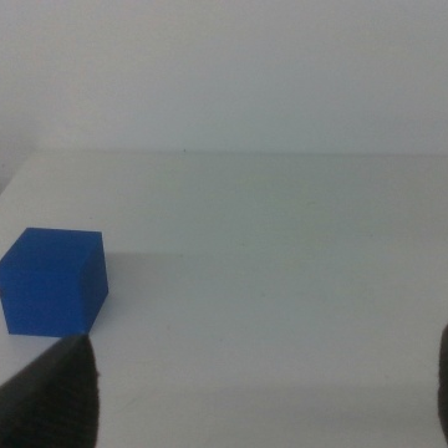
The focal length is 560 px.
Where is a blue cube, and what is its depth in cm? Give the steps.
Location: (54, 283)
Opposite edges: (51, 229), (51, 336)
Size in the image = 336 - 229 = 107 px
True size: about 7.0 cm
Distance = focal length * true size / size in the image = 560 * 7.0 / 107 = 36.6 cm
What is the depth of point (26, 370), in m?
0.097
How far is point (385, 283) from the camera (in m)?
0.422
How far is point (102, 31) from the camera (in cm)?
57.2
